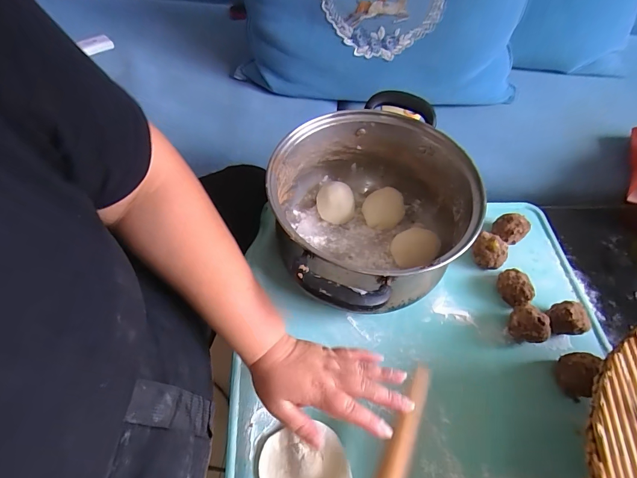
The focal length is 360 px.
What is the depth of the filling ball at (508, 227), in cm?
54.7
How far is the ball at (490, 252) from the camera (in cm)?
52.0
